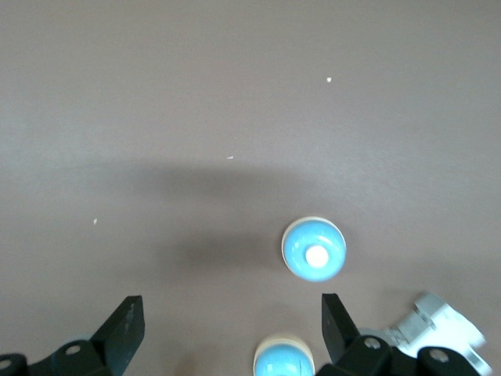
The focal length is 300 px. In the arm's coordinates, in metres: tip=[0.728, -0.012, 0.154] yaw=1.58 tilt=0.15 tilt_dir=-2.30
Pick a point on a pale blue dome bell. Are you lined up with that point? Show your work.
Pale blue dome bell: pixel (314, 244)
Spot straight below the gripper: (256, 243)
Offset right in the image: about 0.057 m
Offset up in the image: about 0.004 m
Image right, in the arm's axes = (cos(yaw), sin(yaw)) = (cos(1.58), sin(1.58)) = (-0.009, 1.000)
Image up, in the arm's axes = (-sin(yaw), cos(yaw)) = (-1.000, -0.009)
Move = offset right * image right + offset up * image up = 0.057 * (-0.009, 1.000) + 0.004 * (-1.000, -0.009) = (-0.005, 0.057) m
Target = tip + move = (0.728, -0.012) + (-0.005, 0.057) = (0.723, 0.045) m
Length of the move = sqrt((-0.005)^2 + 0.057^2) = 0.057 m
Lined up (within 0.02 m)? 0.057 >= 0.02, so no
